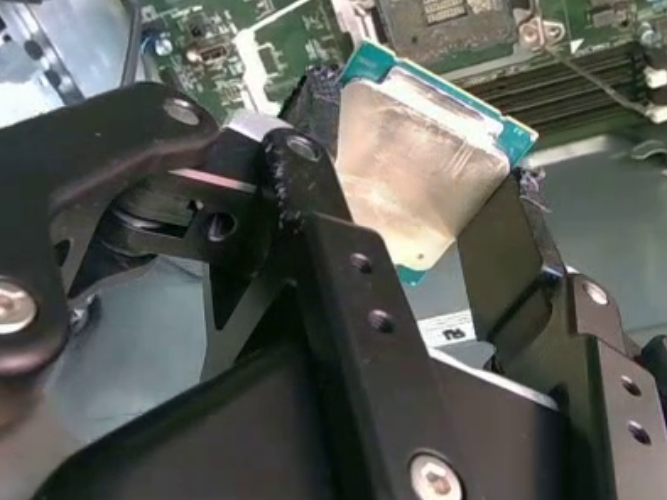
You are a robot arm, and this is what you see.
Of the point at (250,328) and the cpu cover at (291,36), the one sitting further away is the cpu cover at (291,36).
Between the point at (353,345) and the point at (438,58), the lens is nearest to the point at (353,345).
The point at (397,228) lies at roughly 15.8cm from the camera.
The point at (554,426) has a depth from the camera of 8.9cm.
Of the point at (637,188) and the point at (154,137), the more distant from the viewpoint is the point at (637,188).
